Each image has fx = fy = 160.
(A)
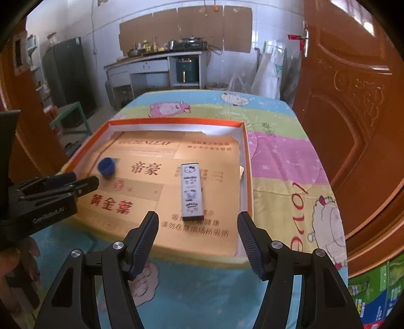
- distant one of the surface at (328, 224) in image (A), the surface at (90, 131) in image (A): surface at (90, 131) in image (A)
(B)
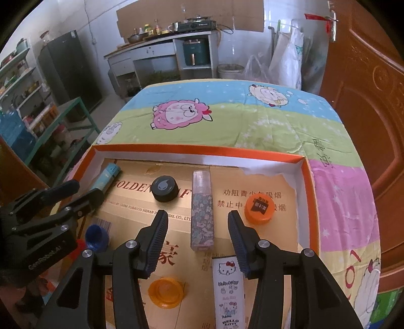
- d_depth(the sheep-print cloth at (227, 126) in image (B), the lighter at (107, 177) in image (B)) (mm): 50
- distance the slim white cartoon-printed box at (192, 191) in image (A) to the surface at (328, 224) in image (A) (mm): 202
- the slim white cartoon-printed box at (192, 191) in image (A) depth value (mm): 187
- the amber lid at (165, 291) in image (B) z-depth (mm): 106
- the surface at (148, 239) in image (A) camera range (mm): 89
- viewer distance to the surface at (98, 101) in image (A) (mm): 2188
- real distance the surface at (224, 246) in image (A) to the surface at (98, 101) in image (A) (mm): 3088
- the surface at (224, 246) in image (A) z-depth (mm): 155
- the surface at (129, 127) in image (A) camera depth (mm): 308
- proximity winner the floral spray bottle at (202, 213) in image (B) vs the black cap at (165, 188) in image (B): floral spray bottle
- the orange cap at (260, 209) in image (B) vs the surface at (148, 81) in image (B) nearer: orange cap at (260, 209) in image (B)
